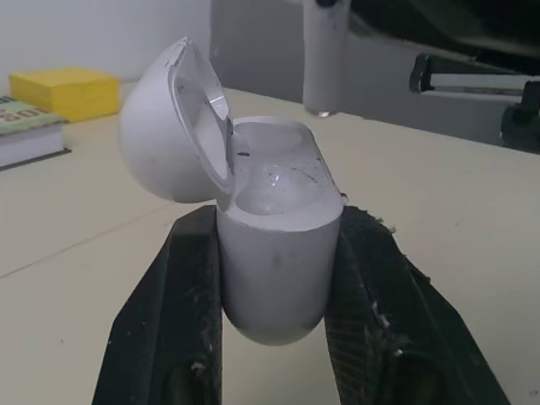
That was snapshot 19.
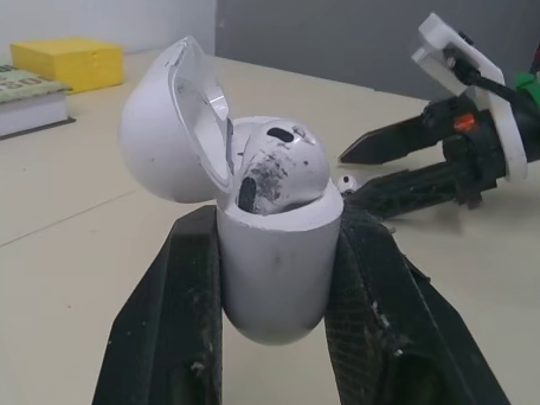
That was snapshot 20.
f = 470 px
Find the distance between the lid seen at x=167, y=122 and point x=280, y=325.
38 mm
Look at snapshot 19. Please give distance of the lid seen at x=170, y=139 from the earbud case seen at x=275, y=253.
23 mm
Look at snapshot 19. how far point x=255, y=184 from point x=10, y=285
237 mm
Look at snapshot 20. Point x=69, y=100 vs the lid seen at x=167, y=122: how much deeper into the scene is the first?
452 mm
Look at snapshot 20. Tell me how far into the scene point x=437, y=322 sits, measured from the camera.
65 mm
